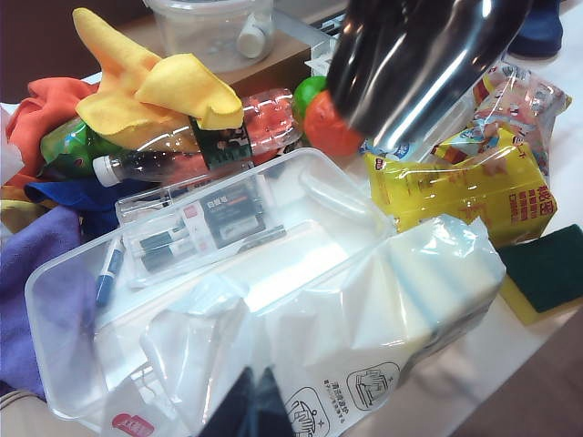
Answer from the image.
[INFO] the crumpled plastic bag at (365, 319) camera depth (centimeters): 28.5
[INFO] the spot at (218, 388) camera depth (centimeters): 25.5
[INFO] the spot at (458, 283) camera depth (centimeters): 29.9
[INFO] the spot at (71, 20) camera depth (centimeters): 58.8
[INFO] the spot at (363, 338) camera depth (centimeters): 28.1
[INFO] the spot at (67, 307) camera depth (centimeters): 39.4
